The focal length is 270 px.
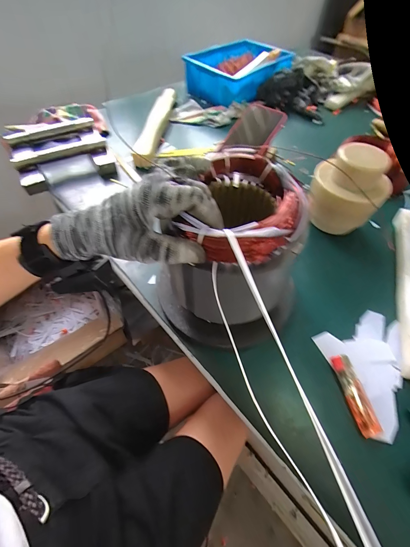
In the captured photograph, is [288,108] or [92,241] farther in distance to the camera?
[288,108]

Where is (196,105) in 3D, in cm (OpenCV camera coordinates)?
(-2.4, -46.2, 74.5)

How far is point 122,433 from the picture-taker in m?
0.435

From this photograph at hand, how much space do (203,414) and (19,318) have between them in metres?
0.744

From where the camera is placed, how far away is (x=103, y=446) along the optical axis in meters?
0.411

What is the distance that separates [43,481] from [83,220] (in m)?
0.317

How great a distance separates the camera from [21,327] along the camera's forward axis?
0.891 meters

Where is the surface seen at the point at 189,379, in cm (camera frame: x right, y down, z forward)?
(-3.1, 20.5, 52.8)

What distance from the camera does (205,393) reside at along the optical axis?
52.7 centimetres

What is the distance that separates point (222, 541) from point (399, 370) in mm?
754

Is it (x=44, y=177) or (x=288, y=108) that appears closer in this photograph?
(x=44, y=177)

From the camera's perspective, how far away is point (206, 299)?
1.043 feet

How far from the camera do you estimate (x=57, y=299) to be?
3.113 feet

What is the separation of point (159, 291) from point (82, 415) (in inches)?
9.17

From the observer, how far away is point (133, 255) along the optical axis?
239 mm

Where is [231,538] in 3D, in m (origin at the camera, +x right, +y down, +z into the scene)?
(0.073, 0.726, 0.743)

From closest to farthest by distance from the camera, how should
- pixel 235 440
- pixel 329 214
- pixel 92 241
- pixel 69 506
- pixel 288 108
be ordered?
pixel 92 241 → pixel 69 506 → pixel 329 214 → pixel 235 440 → pixel 288 108

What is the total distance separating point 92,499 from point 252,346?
0.284 m

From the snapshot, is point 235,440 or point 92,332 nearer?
point 235,440

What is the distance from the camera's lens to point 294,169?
0.613 m

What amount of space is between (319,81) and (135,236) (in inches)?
34.55

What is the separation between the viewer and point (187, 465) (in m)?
0.426

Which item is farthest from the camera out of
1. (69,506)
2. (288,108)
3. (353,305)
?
(288,108)
